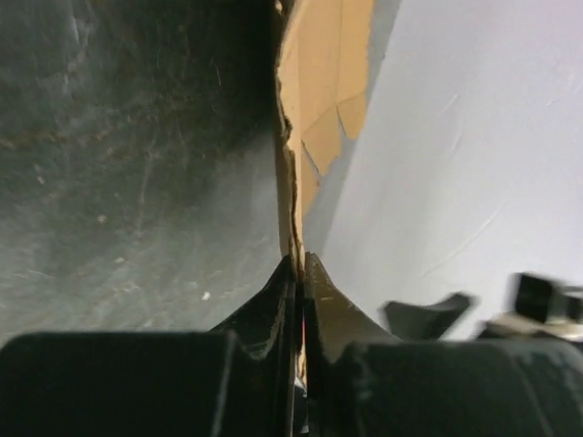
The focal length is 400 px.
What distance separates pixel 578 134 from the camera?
2.086 feet

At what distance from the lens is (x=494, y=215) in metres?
0.681

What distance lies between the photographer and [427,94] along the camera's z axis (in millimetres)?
690

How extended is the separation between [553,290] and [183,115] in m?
0.334

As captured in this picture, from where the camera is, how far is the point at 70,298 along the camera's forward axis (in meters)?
0.155

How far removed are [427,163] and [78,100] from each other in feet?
2.140

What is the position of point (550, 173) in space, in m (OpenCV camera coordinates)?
(0.437, -0.076, 0.652)

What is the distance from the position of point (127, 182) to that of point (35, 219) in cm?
4.2

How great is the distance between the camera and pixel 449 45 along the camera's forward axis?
674mm

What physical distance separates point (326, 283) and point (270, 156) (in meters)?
0.211

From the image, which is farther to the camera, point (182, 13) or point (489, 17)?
point (489, 17)

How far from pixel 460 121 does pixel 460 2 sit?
20.3 cm

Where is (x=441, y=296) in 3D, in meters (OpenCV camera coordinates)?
(0.272, 0.142, 0.715)

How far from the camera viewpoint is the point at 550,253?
663 millimetres

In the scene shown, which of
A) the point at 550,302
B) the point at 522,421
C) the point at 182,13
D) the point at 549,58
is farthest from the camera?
the point at 549,58

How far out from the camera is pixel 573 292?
1.120 feet

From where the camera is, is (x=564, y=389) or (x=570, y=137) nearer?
(x=564, y=389)

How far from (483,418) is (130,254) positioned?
6.92 inches

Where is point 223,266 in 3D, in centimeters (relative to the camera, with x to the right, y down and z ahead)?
(-4.9, 3.5, 29.3)

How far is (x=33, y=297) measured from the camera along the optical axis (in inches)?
5.42

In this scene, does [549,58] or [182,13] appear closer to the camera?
[182,13]

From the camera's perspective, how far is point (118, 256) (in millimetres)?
174

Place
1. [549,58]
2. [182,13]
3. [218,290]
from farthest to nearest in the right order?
[549,58]
[218,290]
[182,13]
